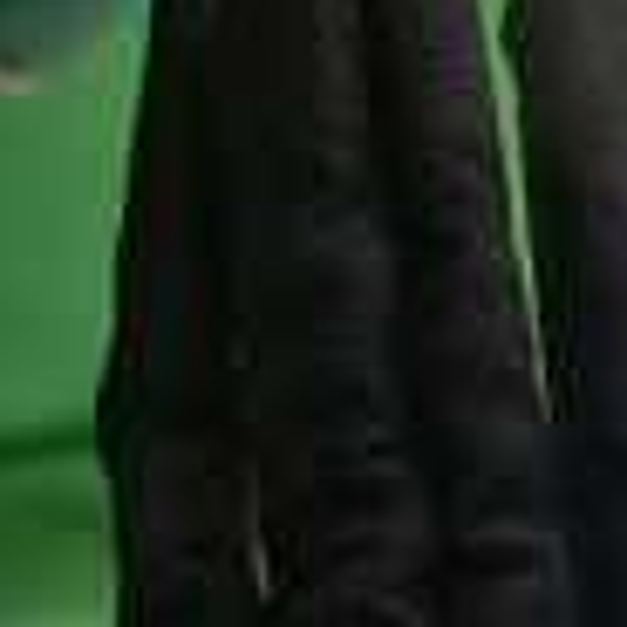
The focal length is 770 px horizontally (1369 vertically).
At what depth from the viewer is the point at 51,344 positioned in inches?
56.25

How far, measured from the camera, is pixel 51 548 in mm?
1490

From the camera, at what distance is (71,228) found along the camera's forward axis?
1378 mm

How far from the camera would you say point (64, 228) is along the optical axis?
4.518ft

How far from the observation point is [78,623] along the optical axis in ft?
4.97

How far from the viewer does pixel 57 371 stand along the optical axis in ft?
4.73

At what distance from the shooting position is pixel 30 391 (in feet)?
4.73
